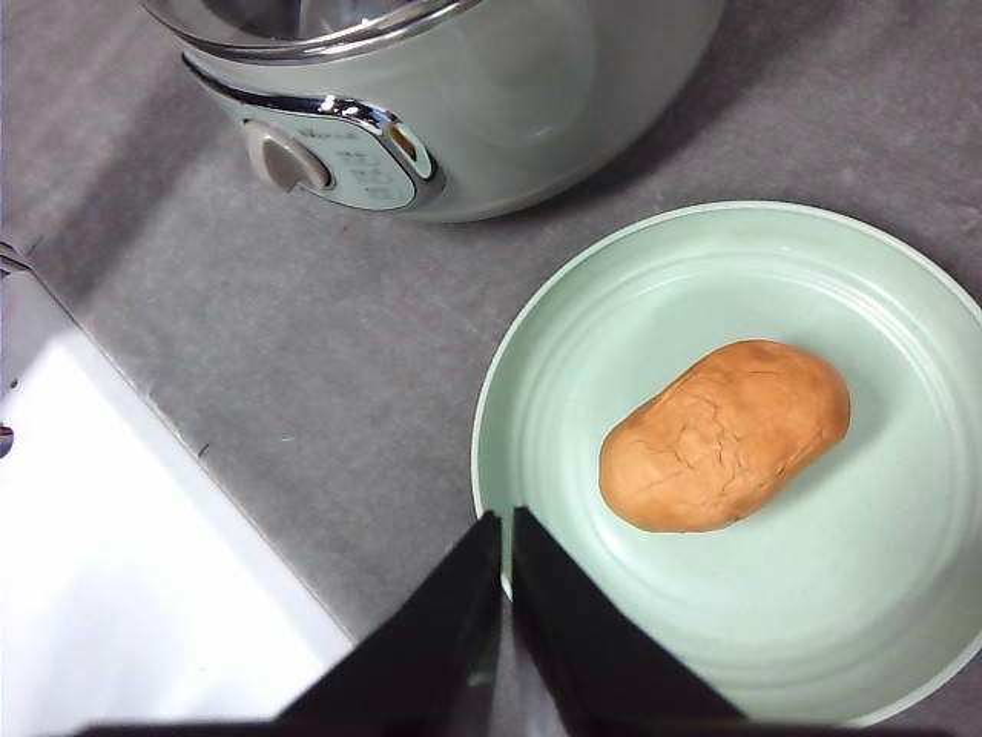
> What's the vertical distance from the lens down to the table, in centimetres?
It's 29.5 centimeters up.
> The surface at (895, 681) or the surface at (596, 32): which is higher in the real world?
It's the surface at (596, 32).
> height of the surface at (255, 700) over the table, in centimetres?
Its height is 0.0 centimeters.
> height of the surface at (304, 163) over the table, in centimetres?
Its height is 8.8 centimeters.
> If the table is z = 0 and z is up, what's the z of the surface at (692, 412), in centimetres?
Its height is 5.7 centimeters.
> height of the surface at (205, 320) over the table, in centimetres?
It's 0.0 centimeters up.
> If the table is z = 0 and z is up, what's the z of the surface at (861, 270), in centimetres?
Its height is 1.5 centimeters.
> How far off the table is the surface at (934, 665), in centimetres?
It's 2.5 centimeters up.
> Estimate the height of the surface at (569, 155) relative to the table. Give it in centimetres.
It's 4.6 centimeters up.
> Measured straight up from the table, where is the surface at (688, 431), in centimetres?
Its height is 5.7 centimeters.
